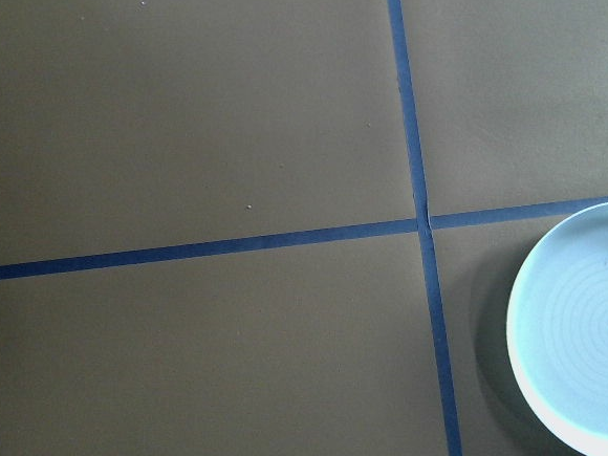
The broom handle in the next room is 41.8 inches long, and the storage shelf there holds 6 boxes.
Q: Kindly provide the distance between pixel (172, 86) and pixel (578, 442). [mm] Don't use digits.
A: Three hundred eighty-eight millimetres.
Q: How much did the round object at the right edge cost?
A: The photo can't show what it cost.
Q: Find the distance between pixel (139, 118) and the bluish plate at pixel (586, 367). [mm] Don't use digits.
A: Three hundred seventy-three millimetres.
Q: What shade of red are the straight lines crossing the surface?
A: They aren't red; they're blue.
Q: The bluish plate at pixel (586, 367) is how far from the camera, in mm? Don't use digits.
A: Three hundred fifty-four millimetres.
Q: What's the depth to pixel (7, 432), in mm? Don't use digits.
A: Three hundred forty-four millimetres.
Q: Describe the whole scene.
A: A brownish-grey surface is seen from above, divided by blue lines that cross right of the middle. A pale, round, plate-like object sits at the lower right, partly cut off by the edge of the photo. The rest of the surface is mostly bare, apart from a few tiny specks.
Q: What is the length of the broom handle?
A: 41.8 inches
